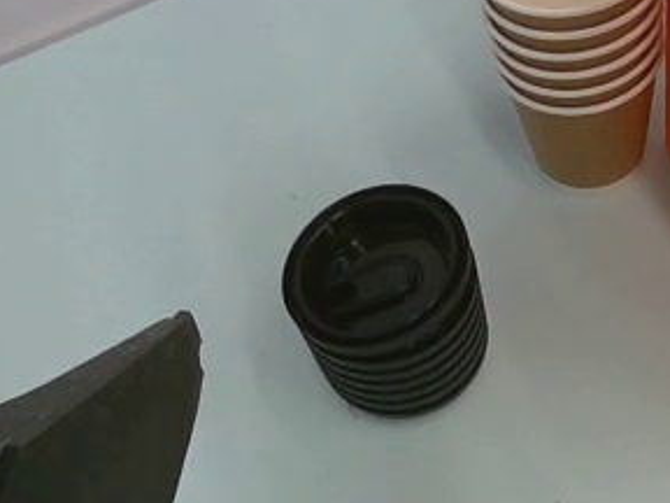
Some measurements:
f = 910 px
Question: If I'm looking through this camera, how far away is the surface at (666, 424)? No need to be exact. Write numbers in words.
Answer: forty-two centimetres

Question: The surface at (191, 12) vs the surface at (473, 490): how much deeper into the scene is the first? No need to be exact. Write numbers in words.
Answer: twenty-six centimetres

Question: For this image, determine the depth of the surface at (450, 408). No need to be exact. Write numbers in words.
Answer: forty-six centimetres

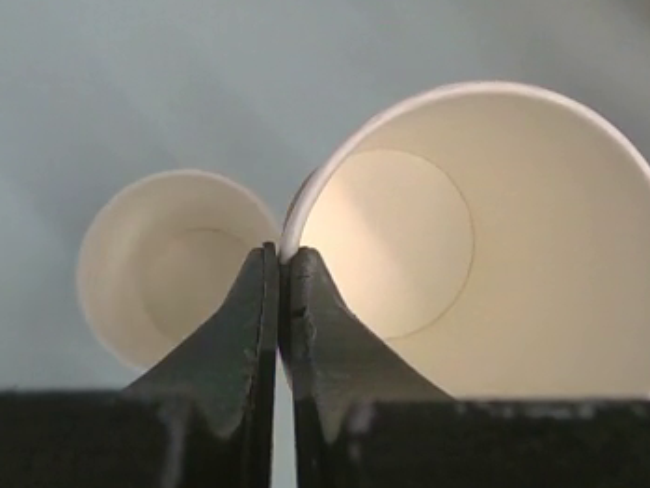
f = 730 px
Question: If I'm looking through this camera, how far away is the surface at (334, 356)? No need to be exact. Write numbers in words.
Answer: nine centimetres

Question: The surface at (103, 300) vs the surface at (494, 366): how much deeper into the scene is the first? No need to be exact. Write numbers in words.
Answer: twelve centimetres

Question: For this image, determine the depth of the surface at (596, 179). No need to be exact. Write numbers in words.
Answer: seventeen centimetres

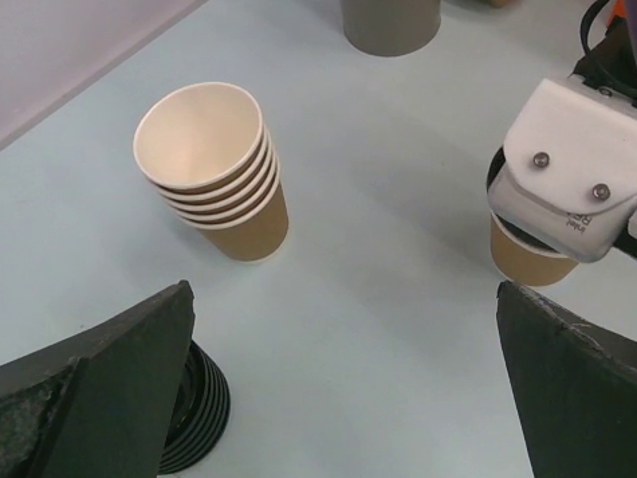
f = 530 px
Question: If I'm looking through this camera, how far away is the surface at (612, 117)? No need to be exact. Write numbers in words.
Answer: sixteen centimetres

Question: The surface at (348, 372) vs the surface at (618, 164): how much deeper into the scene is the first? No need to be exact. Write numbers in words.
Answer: twenty-four centimetres

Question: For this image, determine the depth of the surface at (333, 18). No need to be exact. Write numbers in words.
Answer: fifty-eight centimetres

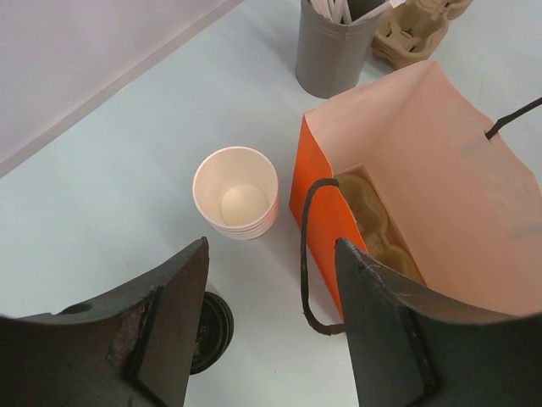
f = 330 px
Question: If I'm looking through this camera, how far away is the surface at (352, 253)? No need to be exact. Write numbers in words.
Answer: twelve centimetres

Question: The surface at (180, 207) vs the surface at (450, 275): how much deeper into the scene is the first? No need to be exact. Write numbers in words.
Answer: twelve centimetres

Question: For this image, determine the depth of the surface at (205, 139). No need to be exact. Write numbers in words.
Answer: fifty-two centimetres

